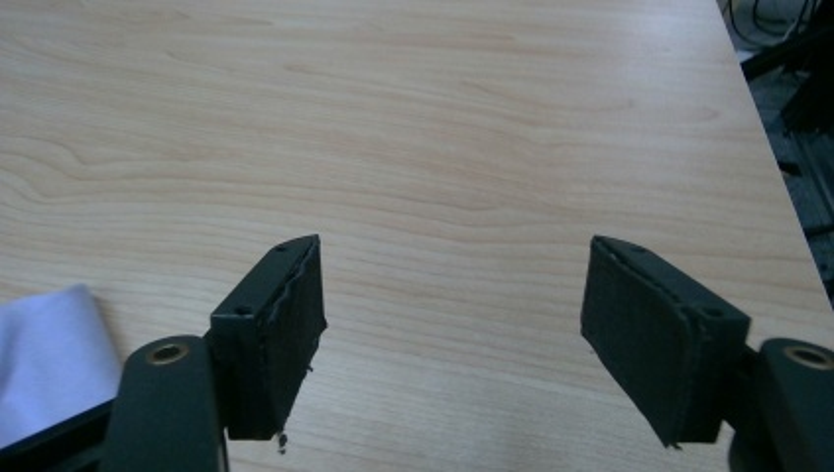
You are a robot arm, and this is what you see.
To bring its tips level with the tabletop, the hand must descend 0.054 m.
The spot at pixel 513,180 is 0.000 m above the tabletop.
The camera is 0.148 m above the tabletop.
